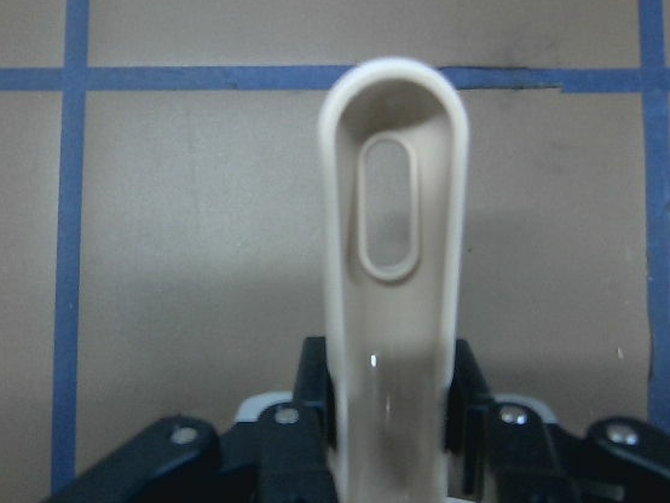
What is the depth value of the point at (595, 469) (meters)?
It's about 0.103 meters away.
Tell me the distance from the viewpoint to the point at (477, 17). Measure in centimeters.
About 22.7 centimeters.
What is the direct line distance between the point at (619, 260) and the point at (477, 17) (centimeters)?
11.3 centimeters or so.
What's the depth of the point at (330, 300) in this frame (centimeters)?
The point at (330, 300) sits about 13.8 centimeters away.
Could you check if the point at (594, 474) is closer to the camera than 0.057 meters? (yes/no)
No.
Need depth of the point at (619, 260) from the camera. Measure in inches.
I'd estimate 8.7 inches.
